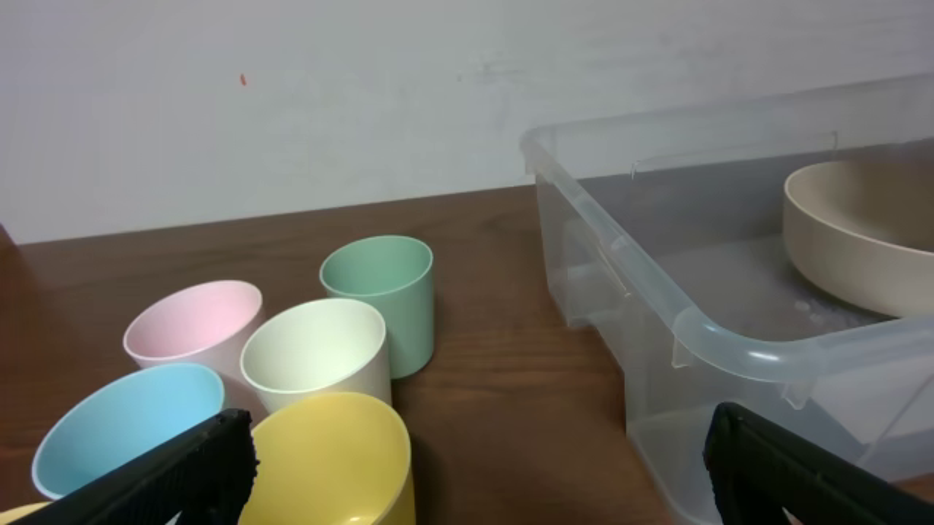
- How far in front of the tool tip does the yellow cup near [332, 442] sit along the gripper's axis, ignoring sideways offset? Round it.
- 0.09 meters
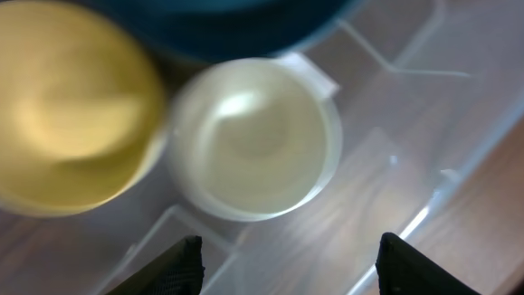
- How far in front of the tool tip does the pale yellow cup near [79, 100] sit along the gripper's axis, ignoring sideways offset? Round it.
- 0.13 meters
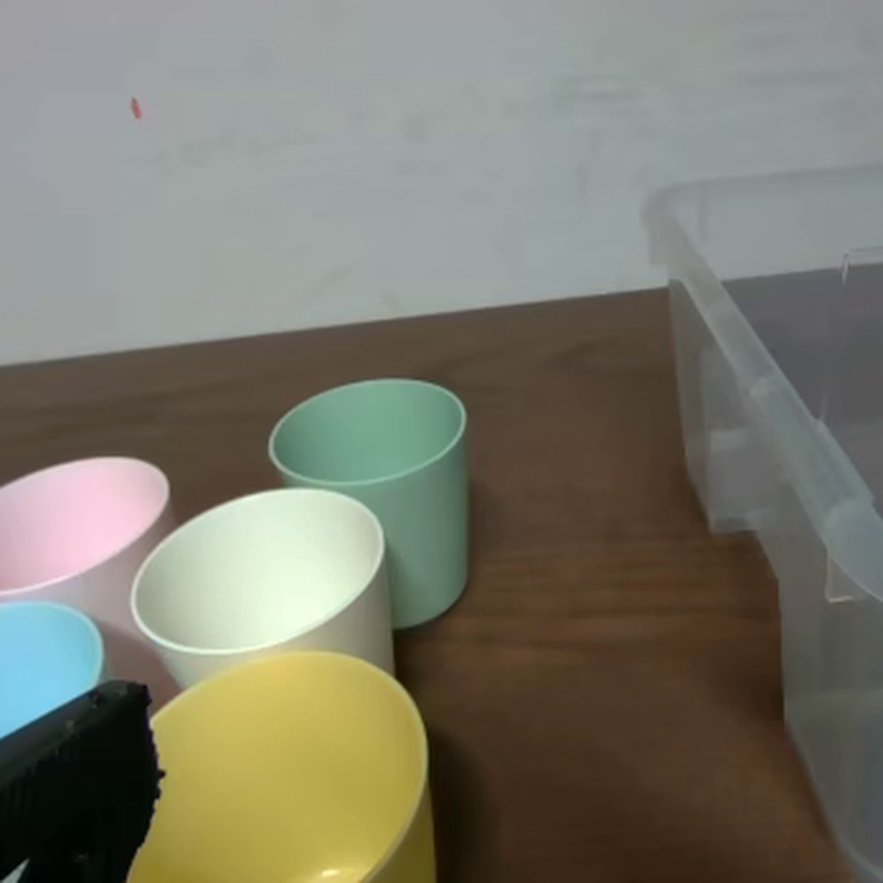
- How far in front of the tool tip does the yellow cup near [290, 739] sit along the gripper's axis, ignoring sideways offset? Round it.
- 0.09 meters
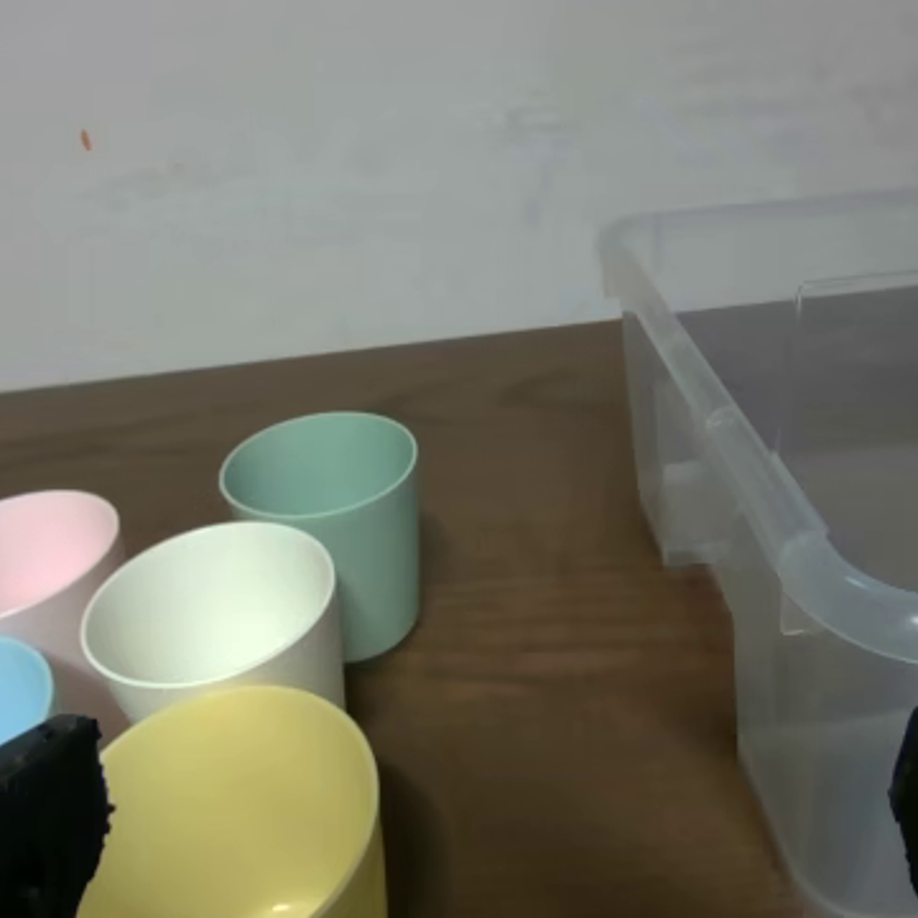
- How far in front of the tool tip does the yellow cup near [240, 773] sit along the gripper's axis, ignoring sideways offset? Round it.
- 0.09 meters
